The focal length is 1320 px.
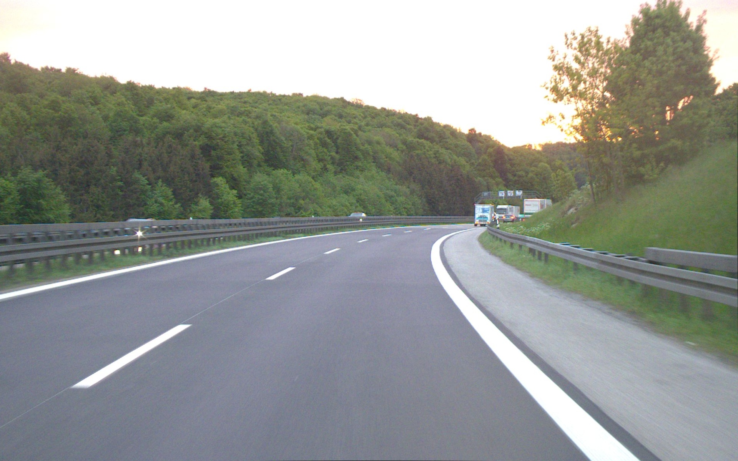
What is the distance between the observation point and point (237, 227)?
5795 centimetres

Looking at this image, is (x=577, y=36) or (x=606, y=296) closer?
(x=606, y=296)

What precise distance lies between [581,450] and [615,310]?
1278 centimetres

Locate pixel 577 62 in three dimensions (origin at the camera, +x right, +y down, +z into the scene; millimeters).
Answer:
(8993, -6927, 56013)

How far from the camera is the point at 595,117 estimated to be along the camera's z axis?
54.4 m

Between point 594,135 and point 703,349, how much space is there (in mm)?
46733

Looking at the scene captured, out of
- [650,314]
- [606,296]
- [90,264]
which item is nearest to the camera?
[650,314]

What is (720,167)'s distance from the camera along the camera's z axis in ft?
164

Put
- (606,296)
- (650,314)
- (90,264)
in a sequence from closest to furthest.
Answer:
(650,314) < (606,296) < (90,264)

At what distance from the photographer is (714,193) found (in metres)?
42.8

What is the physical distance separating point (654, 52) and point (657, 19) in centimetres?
163

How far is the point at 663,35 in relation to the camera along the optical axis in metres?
58.6

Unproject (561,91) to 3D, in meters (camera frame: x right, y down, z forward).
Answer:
(8.22, -5.63, 55.56)

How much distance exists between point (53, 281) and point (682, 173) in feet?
120

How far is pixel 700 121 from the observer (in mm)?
57125

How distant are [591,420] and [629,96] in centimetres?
5029

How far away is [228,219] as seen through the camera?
54042 millimetres

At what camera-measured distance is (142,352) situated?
46.0ft

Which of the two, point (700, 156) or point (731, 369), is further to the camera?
point (700, 156)

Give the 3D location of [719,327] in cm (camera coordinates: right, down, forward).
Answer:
(437, 125, 1631)

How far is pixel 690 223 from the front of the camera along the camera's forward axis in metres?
36.9

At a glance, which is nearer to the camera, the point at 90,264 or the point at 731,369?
the point at 731,369

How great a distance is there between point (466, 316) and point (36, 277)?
11.9 metres
